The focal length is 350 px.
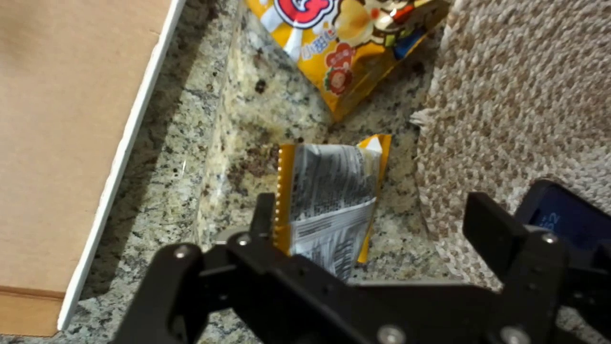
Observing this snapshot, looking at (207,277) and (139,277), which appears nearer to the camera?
(207,277)

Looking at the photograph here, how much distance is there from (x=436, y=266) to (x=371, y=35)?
185mm

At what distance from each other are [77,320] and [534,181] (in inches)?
15.97

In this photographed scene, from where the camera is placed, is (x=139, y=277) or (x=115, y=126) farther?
(x=139, y=277)

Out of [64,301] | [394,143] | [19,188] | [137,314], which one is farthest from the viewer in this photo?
[64,301]

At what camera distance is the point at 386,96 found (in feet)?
0.71

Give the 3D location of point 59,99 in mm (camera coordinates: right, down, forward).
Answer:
(-181, -54, 255)

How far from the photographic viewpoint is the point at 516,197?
279 mm

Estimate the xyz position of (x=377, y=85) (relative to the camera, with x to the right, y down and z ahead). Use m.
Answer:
(0.043, -0.053, 0.213)

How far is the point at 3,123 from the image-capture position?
0.25m

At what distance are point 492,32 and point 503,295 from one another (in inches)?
7.93

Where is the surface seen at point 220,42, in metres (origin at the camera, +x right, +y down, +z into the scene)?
(-0.071, -0.106, 0.284)

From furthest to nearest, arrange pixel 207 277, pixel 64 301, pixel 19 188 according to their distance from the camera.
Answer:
pixel 64 301 → pixel 19 188 → pixel 207 277

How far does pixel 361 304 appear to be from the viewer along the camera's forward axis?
7.7cm

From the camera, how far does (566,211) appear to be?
0.939 ft

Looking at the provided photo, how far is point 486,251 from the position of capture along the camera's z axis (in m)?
0.14

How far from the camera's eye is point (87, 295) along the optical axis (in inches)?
12.05

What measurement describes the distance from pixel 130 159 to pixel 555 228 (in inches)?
13.83

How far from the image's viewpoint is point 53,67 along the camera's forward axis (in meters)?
0.25

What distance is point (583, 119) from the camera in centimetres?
27.9

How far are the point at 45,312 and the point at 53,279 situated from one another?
0.03 m

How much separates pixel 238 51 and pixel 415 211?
0.530 feet

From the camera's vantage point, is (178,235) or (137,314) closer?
(137,314)
